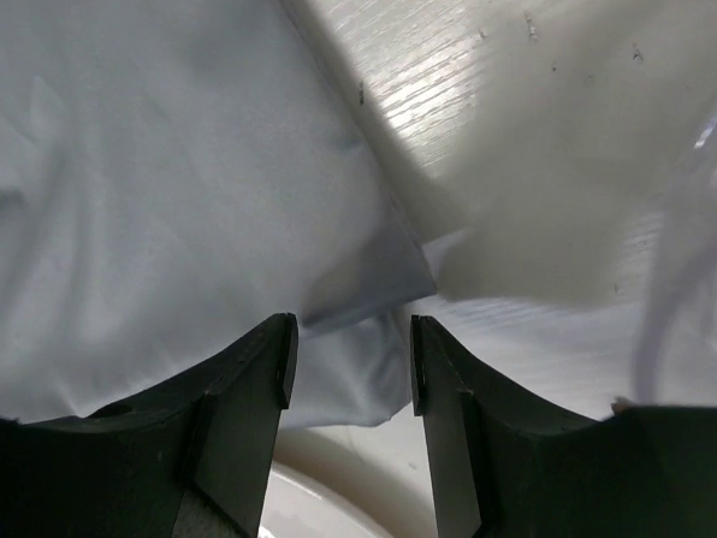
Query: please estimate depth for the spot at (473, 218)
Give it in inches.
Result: 5.3 inches
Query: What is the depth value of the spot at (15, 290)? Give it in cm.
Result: 26.0 centimeters
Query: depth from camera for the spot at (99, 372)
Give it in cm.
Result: 25.4 centimeters
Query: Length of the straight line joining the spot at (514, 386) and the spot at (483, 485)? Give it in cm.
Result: 3.1 centimeters
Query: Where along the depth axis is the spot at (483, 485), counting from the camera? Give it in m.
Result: 0.062 meters
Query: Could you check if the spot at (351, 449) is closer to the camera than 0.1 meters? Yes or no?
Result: no
